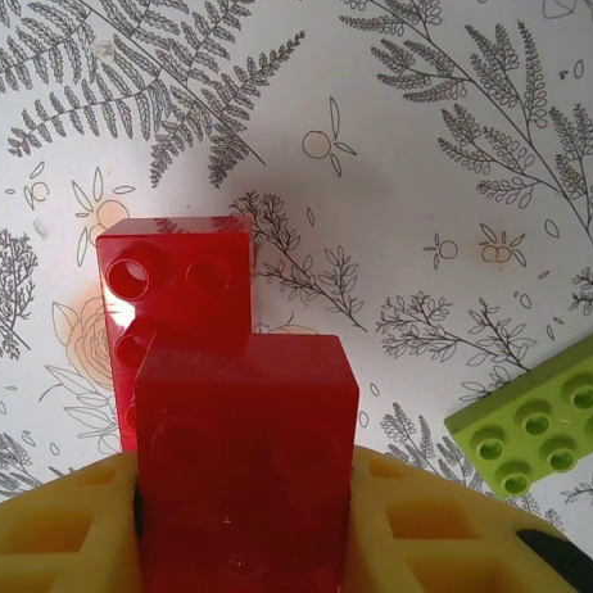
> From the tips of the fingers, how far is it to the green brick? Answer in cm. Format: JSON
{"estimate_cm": 12.0}
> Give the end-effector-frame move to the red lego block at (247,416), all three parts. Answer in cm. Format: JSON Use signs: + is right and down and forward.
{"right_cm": 0.1, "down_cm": -2.0, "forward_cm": -0.8}
